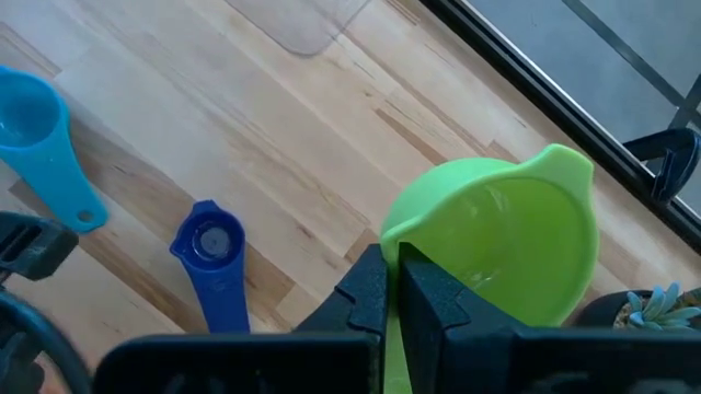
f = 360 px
Of the spot at pixel (294, 89) and the green cup at (497, 240), the camera is closer to the green cup at (497, 240).
The depth of the spot at pixel (389, 26) exceeds that of the spot at pixel (241, 329) by 8.9 centimeters.
Measured from the camera, the closer of the spot at pixel (122, 51) and the spot at pixel (357, 25) is the spot at pixel (122, 51).
